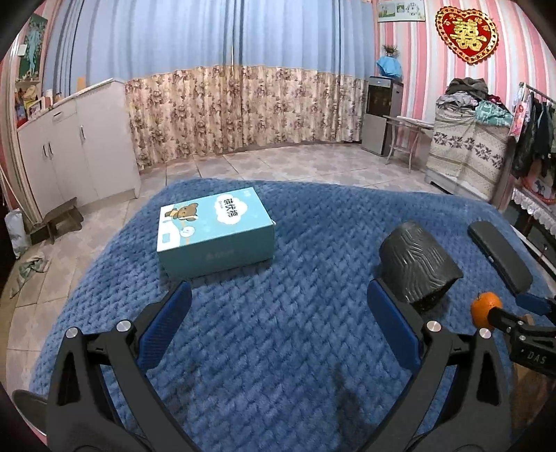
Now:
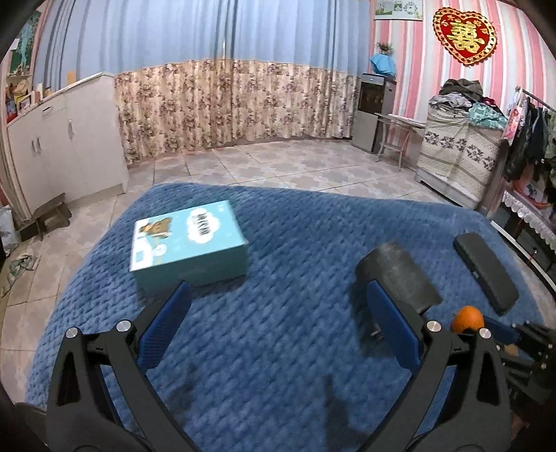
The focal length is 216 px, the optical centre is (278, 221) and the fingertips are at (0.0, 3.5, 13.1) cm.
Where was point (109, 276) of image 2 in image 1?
[129, 264]
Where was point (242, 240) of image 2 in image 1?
[270, 221]
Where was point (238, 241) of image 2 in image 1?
[266, 221]
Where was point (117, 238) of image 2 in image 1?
[138, 228]
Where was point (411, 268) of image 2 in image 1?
[432, 246]
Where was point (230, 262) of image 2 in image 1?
[258, 243]
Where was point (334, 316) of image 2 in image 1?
[361, 296]
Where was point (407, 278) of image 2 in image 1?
[429, 254]
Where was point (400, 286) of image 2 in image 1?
[423, 261]
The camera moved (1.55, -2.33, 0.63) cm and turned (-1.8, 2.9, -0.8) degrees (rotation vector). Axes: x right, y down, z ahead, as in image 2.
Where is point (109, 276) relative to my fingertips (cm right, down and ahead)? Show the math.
Match in image 1: (129, 264)
Lens distortion: too large to triangulate
Depth ≈ 18.5 cm
Right of the camera ≈ -19.4 cm
Down from the camera ≈ 6.4 cm
Offset = (right, down, depth) − fingertips = (-19.4, 6.4, 18.5) − (0.0, 3.5, 13.1) = (-19.4, 2.9, 5.4) cm
Between the fingers? no
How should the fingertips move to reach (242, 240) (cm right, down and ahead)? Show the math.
Match in image 1: (270, 221)
Lens distortion: small
Without the rotation = (270, 221) rotated by (1.8, -2.9, 0.8) degrees = (259, 214)
Disparity in y = 214 − 240 = -26 px
Pixels from centre = 214 − 221 = -7 px
Depth = (focal length × move down − pixels from centre × move ahead) / disparity = (216 × (-2.33) − (-7) × 0.63) / (-26) = (-503.28 − (-4.41)) / (-26) = -498.87 / (-26) = 19.2 cm
Right of the camera = (x − centre x) × depth / focal length = (242 − 278) × 19.2 / 216 = -3.2 cm
Down from the camera = (y − centre y) × depth / focal length = (240 − 221) × 19.2 / 216 = 1.7 cm
Offset = (right, down, depth) − fingertips = (-3.2, 1.7, 19.2) − (0.0, 3.5, 13.1) = (-3.2, -1.8, 6.1) cm
Between the fingers? no
